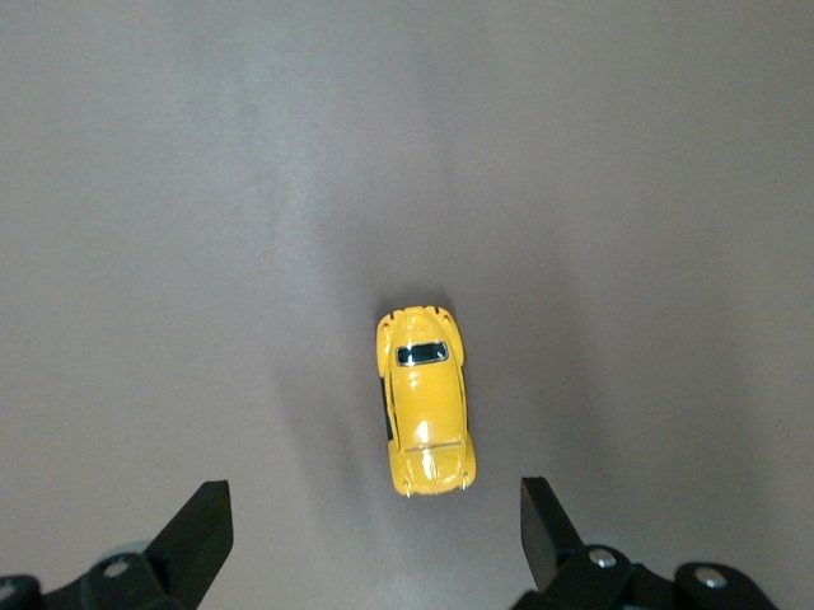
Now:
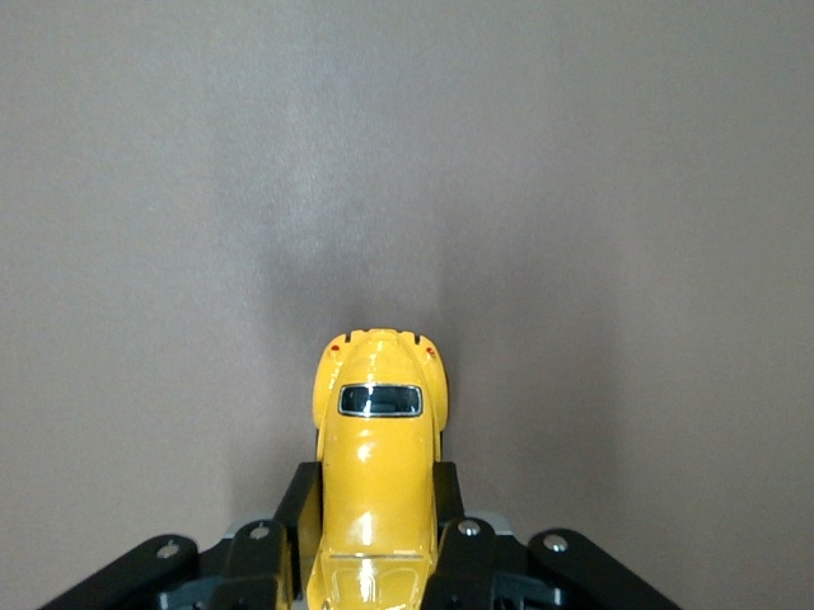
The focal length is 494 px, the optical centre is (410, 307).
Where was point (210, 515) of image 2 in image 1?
[289, 228]
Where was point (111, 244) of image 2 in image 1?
[180, 53]
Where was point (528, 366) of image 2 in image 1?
[480, 83]
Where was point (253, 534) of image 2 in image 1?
on the gripper
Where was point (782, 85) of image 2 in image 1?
out of view
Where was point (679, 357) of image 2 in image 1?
[583, 56]
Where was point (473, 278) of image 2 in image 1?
[430, 27]
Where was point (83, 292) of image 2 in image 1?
[169, 91]
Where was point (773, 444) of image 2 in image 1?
[659, 106]
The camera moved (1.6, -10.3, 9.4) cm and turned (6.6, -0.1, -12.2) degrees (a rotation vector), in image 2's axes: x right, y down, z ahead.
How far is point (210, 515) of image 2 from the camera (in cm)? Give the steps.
In image 1: (289, 228)
Lens distortion: small
Corrected for the turn = (289, 228) rotated by (-6.6, 0.1, 12.2) degrees = (305, 262)
Disparity in y = 262 - 515 = -253 px
Pixels from centre = 262 - 307 = -45 px
Depth = (focal length * move down - pixels from centre * move ahead) / disparity = (494 * (-10.3) - (-45) * 9.4) / (-253) = (-5088.2 - (-423)) / (-253) = -4665.2 / (-253) = 18.4 cm
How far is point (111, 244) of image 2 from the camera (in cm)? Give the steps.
In image 1: (180, 53)
Lens distortion: small
Corrected for the turn = (180, 53) rotated by (-6.6, 0.1, 12.2) degrees = (243, 82)
Disparity in y = 82 - 244 = -162 px
Pixels from centre = 82 - 307 = -225 px
Depth = (focal length * move down - pixels from centre * move ahead) / disparity = (494 * (-10.3) - (-225) * 9.4) / (-162) = (-5088.2 - (-2115)) / (-162) = -2973.2 / (-162) = 18.4 cm
